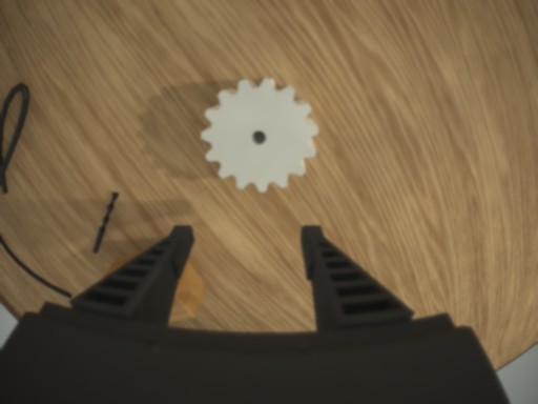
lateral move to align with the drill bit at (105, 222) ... left 102 mm
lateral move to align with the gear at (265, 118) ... right 8 mm
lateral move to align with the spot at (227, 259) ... left 17 mm
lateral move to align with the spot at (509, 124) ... right 161 mm
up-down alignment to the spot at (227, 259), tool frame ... down 46 mm
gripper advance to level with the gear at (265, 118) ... 15 mm
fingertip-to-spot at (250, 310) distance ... 103 mm
